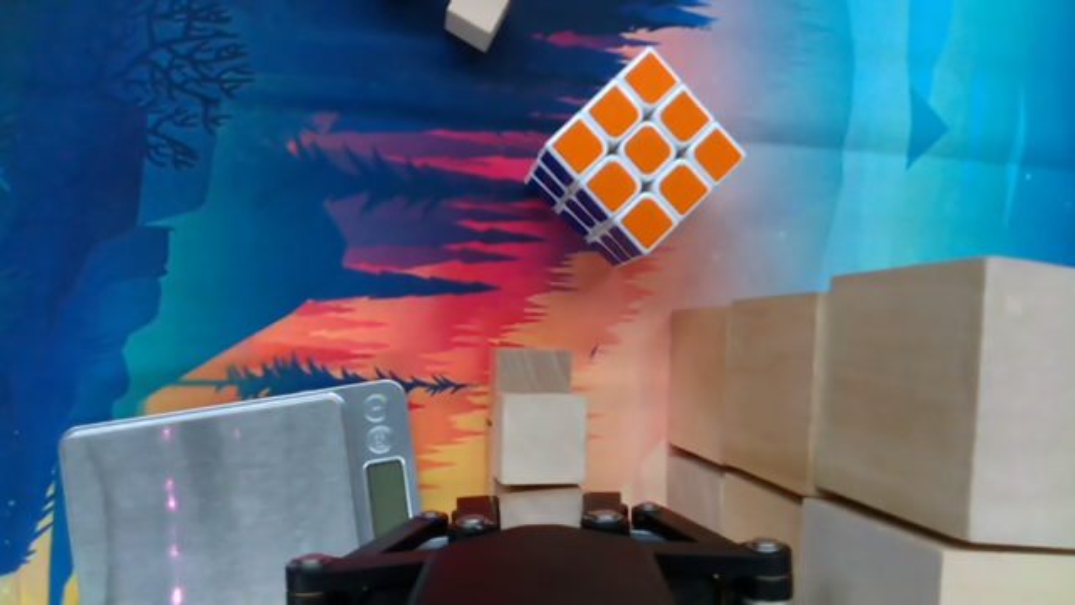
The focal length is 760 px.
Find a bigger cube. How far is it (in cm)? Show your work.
Location: (640, 157)
Edges: (570, 224), (698, 100)
Apparent size = √((698 - 570)² + (224 - 100)²) = 178 px
Physical size ≈ 7.1 cm
Distance from the camera = focal length · physical size / apparent size = 760 · 7.1 / 178 = 30.3 cm
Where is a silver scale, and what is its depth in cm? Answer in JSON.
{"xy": [225, 488], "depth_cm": 28.8}
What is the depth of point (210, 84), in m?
0.30
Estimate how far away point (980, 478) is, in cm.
15.8
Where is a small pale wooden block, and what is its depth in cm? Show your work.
Location: (946, 444)
Edges: (945, 263), (945, 533)
Apparent size = 533 - 263 = 270 px
Physical size ≈ 5.9 cm
Distance from the camera = focal length · physical size / apparent size = 760 · 5.9 / 270 = 16.6 cm
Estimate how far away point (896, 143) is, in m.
0.36
